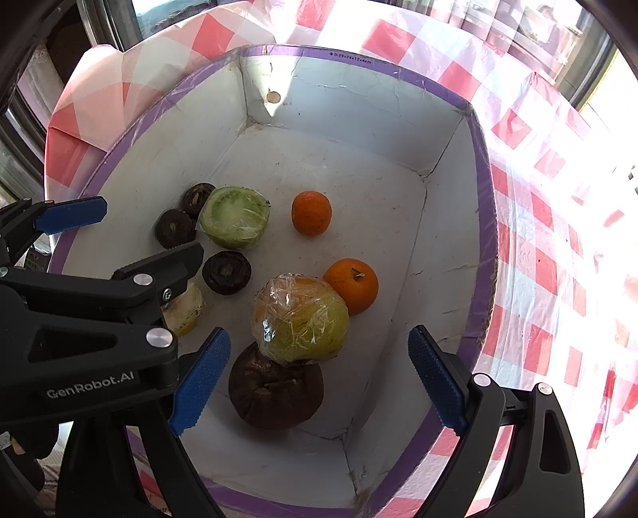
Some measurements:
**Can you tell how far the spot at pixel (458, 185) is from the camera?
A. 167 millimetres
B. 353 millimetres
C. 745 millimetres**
A

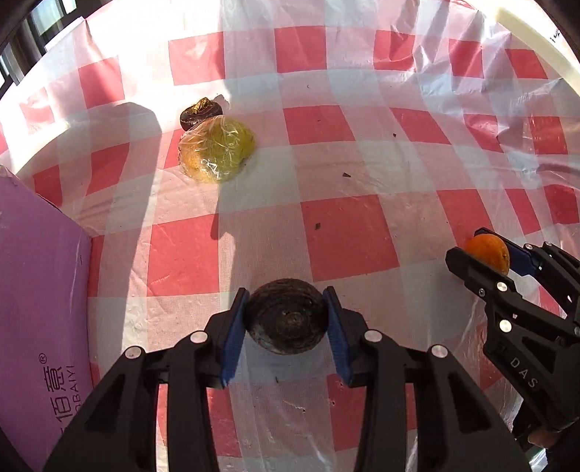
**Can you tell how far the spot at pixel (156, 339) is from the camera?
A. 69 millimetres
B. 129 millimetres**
B

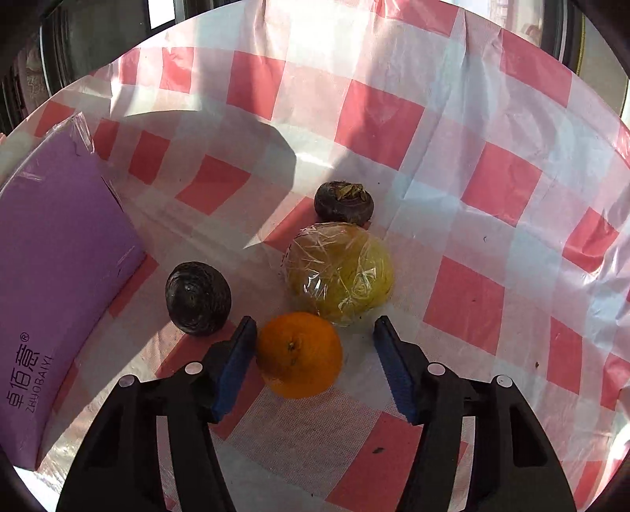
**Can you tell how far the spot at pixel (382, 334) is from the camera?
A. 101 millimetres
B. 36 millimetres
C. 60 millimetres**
A

